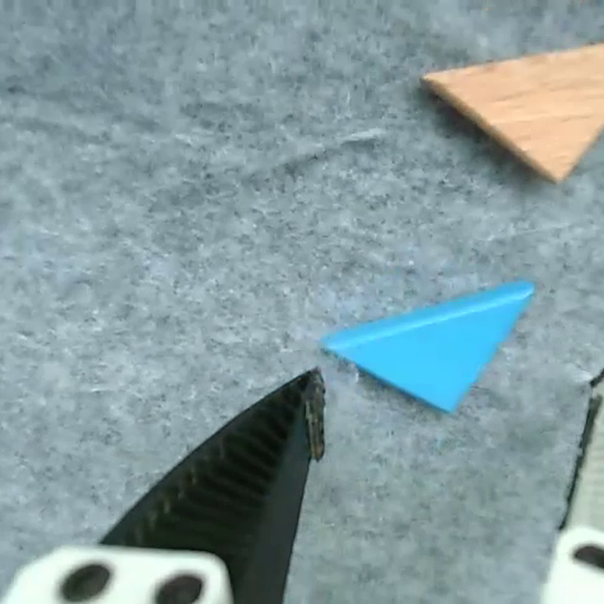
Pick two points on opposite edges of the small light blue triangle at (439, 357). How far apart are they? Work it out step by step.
Real size ≈ 2.5 cm
Edge pixels: (426, 307), (454, 408)
Size in the image = √((454 - 426)² + (408 - 307)²) = 105 px
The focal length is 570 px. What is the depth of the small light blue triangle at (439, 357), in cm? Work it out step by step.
Depth = focal length · real size / size in the image = 570 · 2.5 / 105 = 13.6 cm
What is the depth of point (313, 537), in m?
0.152
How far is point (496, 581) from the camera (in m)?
0.154
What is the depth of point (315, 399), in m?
0.121
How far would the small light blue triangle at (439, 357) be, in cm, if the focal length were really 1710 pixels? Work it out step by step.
Depth = focal length · real size / size in the image = 1710 · 2.5 / 105 = 40.7 cm
